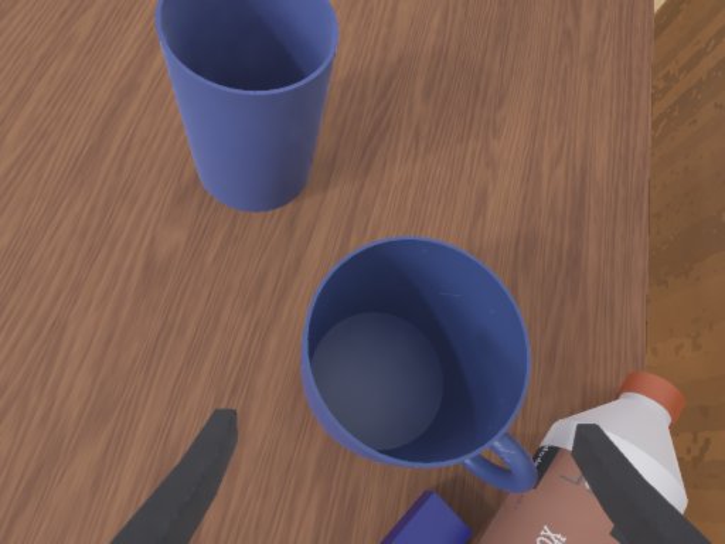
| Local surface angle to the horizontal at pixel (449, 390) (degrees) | 79 degrees |
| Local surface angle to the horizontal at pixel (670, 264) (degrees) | 90 degrees |
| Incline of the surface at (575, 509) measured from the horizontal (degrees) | 35 degrees |
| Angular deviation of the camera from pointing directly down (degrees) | 23 degrees |
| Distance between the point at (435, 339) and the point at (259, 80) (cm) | 18.4 cm |
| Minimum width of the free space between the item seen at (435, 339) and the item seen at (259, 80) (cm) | 6.9 cm |
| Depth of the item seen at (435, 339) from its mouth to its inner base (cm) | 8.7 cm |
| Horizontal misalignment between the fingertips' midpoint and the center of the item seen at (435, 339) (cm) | 4.6 cm |
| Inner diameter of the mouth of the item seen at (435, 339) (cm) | 9.1 cm |
